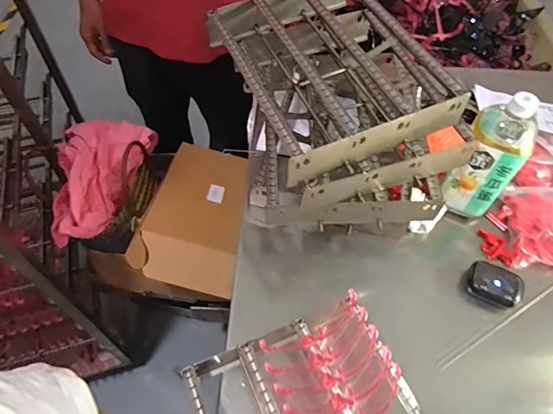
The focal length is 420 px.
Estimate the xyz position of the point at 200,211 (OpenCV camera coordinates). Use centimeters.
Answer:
(-16.6, 0.9, 90.5)

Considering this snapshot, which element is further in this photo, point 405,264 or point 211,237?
point 211,237

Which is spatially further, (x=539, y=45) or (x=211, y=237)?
(x=539, y=45)

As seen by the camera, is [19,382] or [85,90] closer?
[19,382]

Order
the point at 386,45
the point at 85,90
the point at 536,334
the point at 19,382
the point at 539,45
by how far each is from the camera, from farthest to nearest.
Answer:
the point at 85,90 > the point at 539,45 > the point at 536,334 > the point at 386,45 > the point at 19,382

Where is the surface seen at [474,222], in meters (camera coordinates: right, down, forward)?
(0.327, 0.025, 0.724)

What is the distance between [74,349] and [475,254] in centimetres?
110.9

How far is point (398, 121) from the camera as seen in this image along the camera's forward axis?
1.693 ft

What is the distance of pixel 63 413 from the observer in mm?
343

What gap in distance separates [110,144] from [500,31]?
1.075 m

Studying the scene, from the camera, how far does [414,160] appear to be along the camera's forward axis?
0.559 m

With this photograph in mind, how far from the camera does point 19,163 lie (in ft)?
2.661

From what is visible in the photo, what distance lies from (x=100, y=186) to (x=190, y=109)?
0.446m

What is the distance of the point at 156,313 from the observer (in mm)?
1396

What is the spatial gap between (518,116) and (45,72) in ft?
3.843

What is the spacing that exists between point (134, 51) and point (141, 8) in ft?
0.669

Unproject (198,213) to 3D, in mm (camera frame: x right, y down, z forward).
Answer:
(-168, 13, 900)

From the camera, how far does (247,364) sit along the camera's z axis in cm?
52.0

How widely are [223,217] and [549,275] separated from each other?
1.929 ft

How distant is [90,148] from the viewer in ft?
2.869

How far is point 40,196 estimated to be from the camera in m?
0.974

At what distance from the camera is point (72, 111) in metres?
1.355

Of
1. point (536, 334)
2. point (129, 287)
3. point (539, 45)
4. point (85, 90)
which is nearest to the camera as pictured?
point (536, 334)
